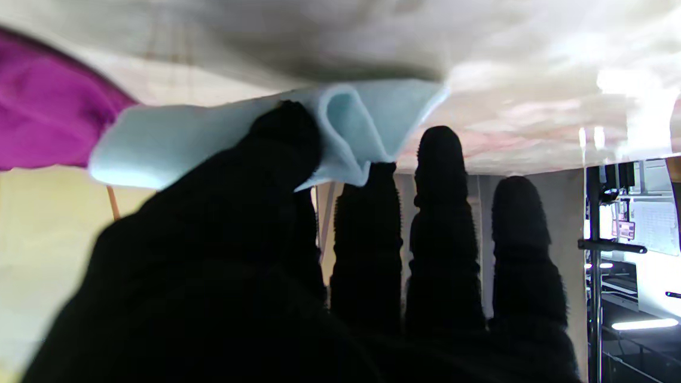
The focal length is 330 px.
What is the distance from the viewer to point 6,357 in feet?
1.92

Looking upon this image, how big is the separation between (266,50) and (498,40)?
78 millimetres

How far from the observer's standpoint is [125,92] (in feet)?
0.56

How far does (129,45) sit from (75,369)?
10.9 centimetres

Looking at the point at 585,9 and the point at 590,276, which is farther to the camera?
the point at 590,276

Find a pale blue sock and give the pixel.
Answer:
(226, 135)

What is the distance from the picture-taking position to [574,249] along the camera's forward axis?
611 millimetres

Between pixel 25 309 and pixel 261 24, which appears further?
pixel 25 309

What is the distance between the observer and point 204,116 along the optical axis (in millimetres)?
116

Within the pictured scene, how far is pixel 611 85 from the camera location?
131 mm

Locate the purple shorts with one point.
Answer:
(28, 118)

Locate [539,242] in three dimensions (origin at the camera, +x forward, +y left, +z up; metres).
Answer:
(0.119, -0.075, -0.019)

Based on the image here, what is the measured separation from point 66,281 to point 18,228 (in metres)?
0.13

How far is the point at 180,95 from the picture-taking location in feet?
0.56

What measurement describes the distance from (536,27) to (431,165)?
0.180 feet

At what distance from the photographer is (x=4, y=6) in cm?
9.6

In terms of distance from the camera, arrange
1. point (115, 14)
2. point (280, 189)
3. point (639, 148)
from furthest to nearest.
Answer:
point (639, 148)
point (115, 14)
point (280, 189)

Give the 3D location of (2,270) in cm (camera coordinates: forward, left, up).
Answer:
(61.5, 60.5, -14.2)

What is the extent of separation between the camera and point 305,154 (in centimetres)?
8.7
